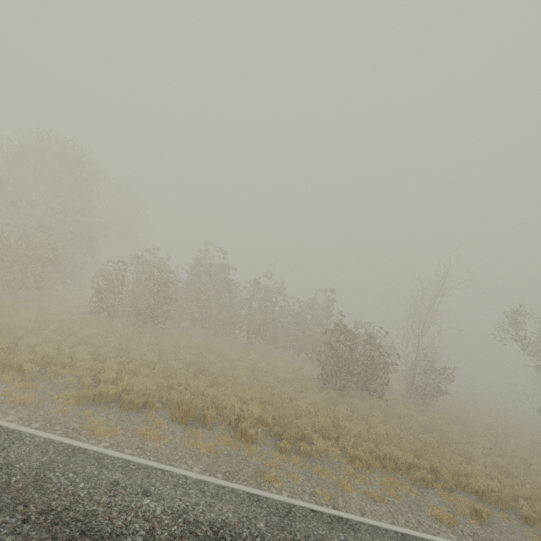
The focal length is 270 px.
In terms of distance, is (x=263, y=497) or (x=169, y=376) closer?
(x=263, y=497)

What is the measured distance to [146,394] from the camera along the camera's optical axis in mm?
7848

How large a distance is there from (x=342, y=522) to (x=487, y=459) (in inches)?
406

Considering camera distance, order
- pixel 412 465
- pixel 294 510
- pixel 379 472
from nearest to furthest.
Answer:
pixel 294 510
pixel 379 472
pixel 412 465

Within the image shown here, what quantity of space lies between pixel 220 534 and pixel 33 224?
72.7 feet

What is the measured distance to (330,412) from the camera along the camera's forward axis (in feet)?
39.9

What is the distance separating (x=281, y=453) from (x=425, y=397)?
18052 millimetres

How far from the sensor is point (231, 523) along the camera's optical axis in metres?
4.37

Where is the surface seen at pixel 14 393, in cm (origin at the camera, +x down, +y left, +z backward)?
(294, 611, -646)

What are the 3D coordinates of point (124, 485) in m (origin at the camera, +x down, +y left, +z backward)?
(3.58, 2.43, -4.50)

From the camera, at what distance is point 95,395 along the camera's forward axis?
725cm

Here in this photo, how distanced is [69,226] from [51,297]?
5504 mm

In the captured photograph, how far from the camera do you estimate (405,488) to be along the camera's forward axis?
7492mm

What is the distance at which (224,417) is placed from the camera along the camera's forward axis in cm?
831

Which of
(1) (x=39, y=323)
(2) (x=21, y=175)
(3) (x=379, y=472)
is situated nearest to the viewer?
(3) (x=379, y=472)

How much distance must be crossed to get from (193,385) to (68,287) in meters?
18.3

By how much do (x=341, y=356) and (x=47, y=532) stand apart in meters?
14.9

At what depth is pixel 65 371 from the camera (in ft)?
28.6

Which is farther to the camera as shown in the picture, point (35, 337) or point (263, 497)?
point (35, 337)

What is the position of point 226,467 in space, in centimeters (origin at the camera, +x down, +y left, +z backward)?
(449, 99, -615)

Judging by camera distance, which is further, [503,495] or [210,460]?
[503,495]

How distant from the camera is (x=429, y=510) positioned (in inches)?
266

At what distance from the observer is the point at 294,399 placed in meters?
12.8
